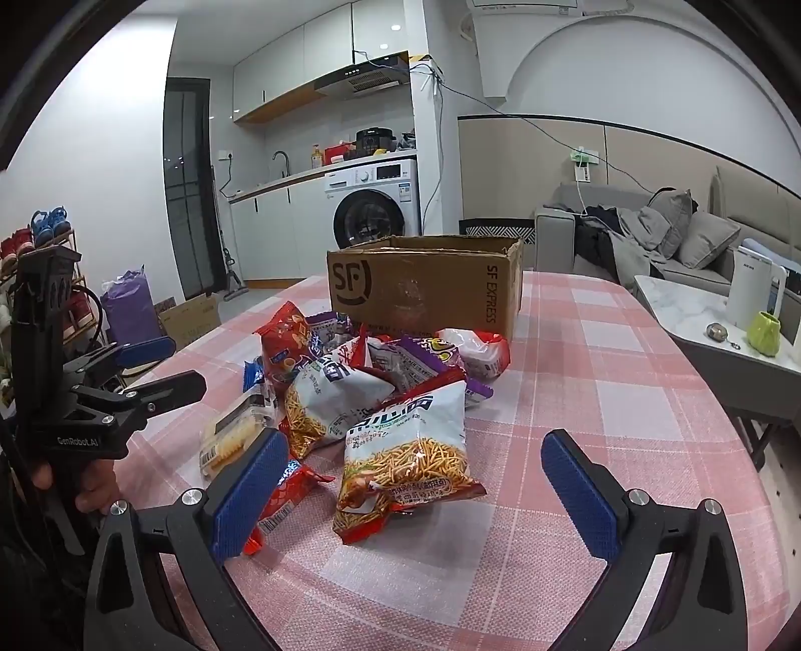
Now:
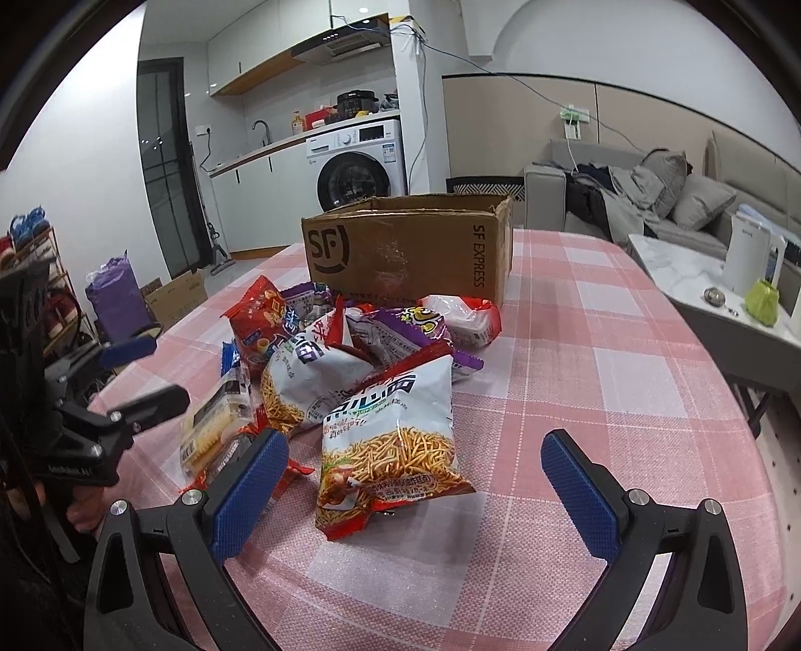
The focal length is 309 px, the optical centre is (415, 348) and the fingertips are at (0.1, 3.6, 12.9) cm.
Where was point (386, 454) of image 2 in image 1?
[406, 461]
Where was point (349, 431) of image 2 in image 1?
[372, 442]
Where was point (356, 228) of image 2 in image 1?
[379, 263]
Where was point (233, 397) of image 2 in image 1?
[258, 409]
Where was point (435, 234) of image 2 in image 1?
[452, 272]
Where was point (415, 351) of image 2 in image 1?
[432, 376]
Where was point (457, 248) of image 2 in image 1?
[471, 286]
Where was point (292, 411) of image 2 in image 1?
[315, 425]
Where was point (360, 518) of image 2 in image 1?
[378, 521]
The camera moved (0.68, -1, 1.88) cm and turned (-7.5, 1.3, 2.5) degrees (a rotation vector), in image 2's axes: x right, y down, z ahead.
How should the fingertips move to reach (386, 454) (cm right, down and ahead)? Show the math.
In image 1: (406, 461)
Lens distortion: small
Without the rotation = (406, 461) rotated by (7.5, -1.3, -2.5) degrees = (403, 417)
Shift in y = 417 − 454 = -37 px
Pixels from centre = 417 − 348 = 69 px
Depth = (focal length × move down − pixels from centre × move ahead) / shift = (309 × (-1) − 69 × 1.88) / (-37) = (-309 − 129.72) / (-37) = -438.72 / (-37) = 11.9 cm
Right of the camera ≈ -1.2 cm
Down from the camera ≈ 4.3 cm
Offset = (right, down, depth) − fingertips = (-1.2, 4.3, 11.9) − (0.1, 3.6, 12.9) = (-1.3, 0.7, -1.0) cm
Would closing now pinch that exact spot? yes
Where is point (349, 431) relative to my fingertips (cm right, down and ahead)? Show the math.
In image 1: (372, 442)
Lens distortion: small
Without the rotation = (372, 442) rotated by (7.5, -1.3, -2.5) degrees = (369, 401)
Shift in y = 401 − 431 = -30 px
Pixels from centre = 401 − 348 = 53 px
Depth = (focal length × move down − pixels from centre × move ahead) / shift = (309 × (-1) − 53 × 1.88) / (-30) = (-309 − 99.64) / (-30) = -408.64 / (-30) = 13.6 cm
Right of the camera ≈ -3.0 cm
Down from the camera ≈ 3.8 cm
Offset = (right, down, depth) − fingertips = (-3.0, 3.8, 13.6) − (0.1, 3.6, 12.9) = (-3.1, 0.2, 0.7) cm
Would closing now pinch that exact spot? maybe
